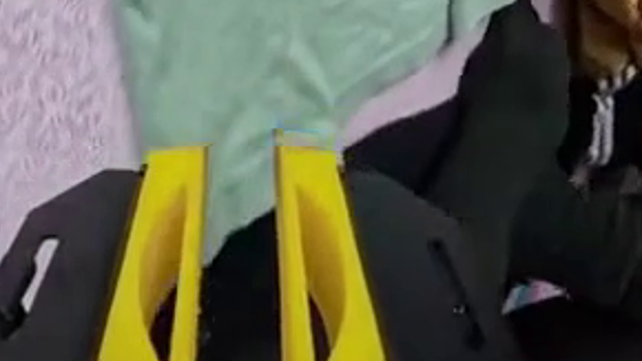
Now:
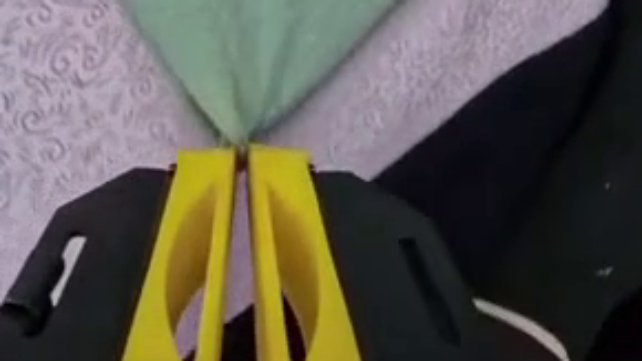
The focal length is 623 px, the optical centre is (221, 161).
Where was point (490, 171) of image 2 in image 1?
hidden
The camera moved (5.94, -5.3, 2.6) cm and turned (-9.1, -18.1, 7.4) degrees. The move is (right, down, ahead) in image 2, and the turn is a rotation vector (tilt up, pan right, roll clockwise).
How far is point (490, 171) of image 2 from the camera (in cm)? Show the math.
In image 1: hidden, so can't triangulate
Depth: about 32.0 cm
